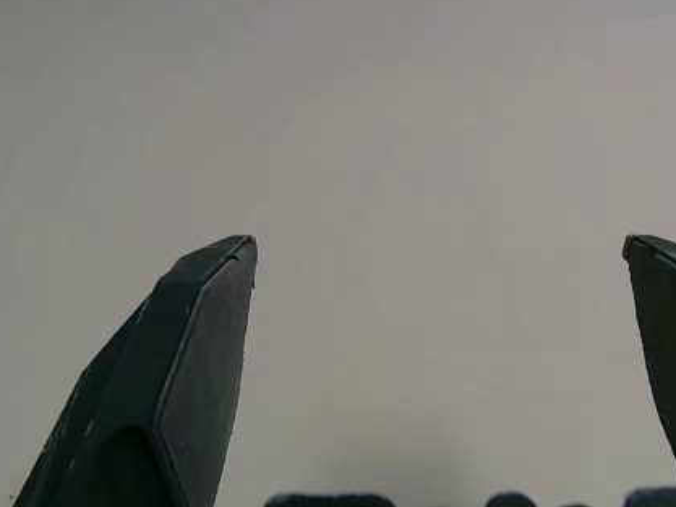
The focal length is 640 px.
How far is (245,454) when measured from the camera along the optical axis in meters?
0.205

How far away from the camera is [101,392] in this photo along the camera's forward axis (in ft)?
0.260

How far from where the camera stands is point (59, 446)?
0.072 metres

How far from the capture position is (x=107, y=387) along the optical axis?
8.0 centimetres

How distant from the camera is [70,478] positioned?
69 millimetres

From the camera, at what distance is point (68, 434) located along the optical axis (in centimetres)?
7.4

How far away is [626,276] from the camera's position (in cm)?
24.2

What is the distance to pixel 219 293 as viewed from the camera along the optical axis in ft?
0.334
